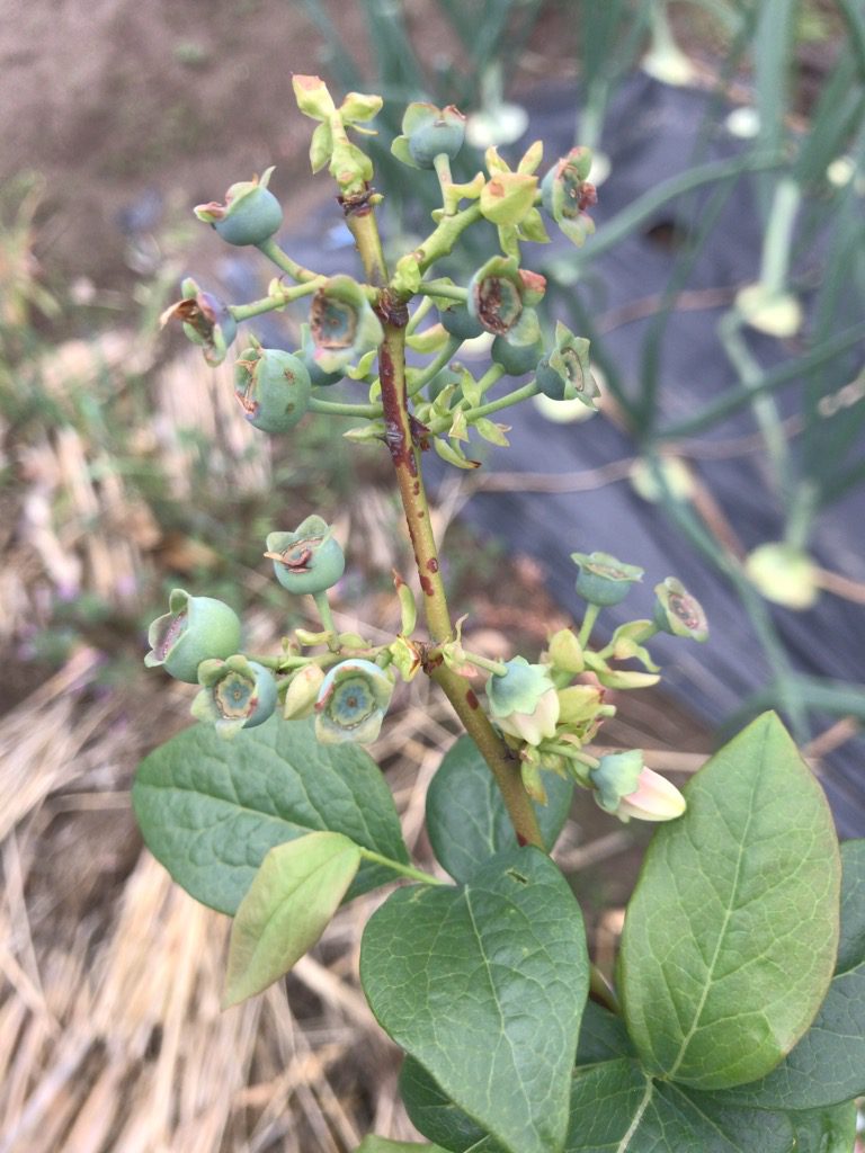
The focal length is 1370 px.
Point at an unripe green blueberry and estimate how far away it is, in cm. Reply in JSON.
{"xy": [192, 634], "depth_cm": 14.9}
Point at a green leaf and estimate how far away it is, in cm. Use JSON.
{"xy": [734, 917], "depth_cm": 16.4}
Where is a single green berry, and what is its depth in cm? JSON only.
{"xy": [571, 195], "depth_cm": 14.6}
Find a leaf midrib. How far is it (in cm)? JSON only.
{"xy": [722, 931], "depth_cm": 16.4}
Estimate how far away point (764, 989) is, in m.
0.16
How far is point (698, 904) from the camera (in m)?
0.17
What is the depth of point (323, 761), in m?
0.19
